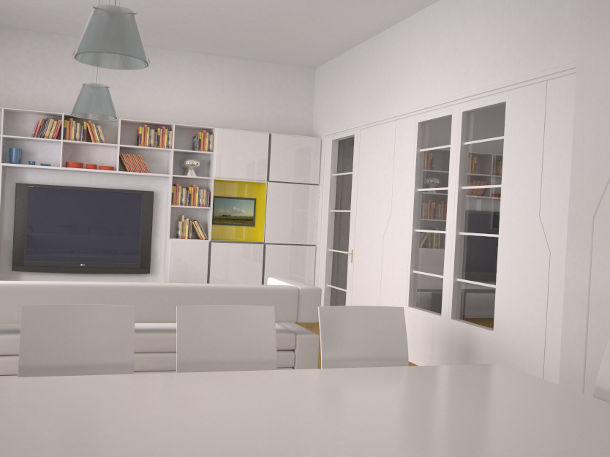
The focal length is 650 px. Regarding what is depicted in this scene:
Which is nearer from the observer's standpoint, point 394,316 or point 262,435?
point 262,435

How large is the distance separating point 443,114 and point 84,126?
437 centimetres

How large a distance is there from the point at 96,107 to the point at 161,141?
6.90 ft

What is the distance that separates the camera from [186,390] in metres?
2.31

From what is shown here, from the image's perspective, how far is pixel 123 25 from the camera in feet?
12.4

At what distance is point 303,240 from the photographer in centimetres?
883

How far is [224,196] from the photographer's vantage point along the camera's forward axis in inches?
344

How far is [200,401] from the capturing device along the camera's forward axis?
7.17ft

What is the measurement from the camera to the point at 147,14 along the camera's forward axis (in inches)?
277

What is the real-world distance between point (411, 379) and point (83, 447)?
55.7 inches

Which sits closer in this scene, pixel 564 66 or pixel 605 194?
pixel 605 194

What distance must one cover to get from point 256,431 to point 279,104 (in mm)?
7515

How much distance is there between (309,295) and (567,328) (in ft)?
5.75

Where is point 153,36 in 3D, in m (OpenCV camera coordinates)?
(-1.86, -2.36, 7.92)

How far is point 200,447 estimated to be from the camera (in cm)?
176

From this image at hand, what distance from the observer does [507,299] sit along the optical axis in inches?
201

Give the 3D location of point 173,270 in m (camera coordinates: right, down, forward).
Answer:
(-1.68, 0.53, 8.22)

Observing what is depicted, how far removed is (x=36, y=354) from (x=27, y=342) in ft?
0.21

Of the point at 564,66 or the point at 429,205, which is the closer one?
the point at 564,66

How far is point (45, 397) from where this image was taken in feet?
6.96

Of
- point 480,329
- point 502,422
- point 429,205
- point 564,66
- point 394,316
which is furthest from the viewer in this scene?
point 429,205

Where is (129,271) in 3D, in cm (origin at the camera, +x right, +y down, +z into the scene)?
(-226, 55, 826)

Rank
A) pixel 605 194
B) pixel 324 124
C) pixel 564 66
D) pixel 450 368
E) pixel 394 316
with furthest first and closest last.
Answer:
pixel 324 124
pixel 564 66
pixel 605 194
pixel 394 316
pixel 450 368
